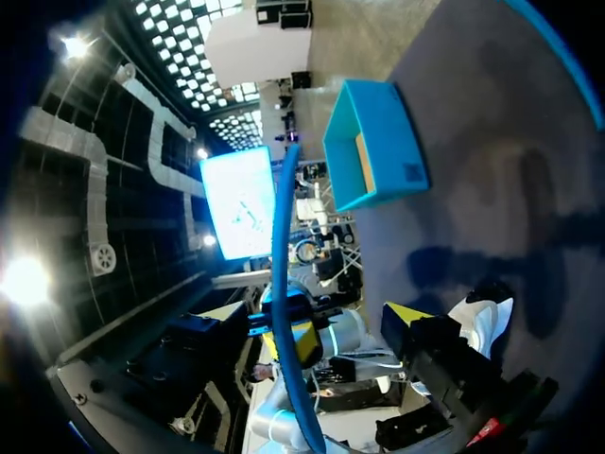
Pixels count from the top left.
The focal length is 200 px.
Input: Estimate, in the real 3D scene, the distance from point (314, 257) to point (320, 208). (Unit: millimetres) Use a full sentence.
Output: The straight-line distance between point (314, 257) and point (320, 208) is 915 millimetres.
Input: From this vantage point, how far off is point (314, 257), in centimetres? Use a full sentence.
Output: From where the picture was taken, point (314, 257) is about 339.1 centimetres away.
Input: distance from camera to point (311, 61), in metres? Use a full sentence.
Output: Along the camera's viewing axis, point (311, 61) is 3.570 metres out.
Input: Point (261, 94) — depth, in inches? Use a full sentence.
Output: Relative to the camera, point (261, 94) sits at a depth of 224.0 inches.
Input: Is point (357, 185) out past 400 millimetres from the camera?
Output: yes
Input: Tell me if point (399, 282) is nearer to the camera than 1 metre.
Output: yes
